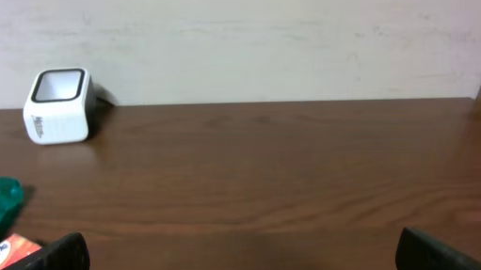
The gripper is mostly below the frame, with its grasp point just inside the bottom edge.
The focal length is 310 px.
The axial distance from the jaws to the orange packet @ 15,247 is 13.1 cm.
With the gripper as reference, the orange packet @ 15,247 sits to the left.
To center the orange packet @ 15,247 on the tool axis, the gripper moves 19.5 cm to the left and 11.8 cm down.
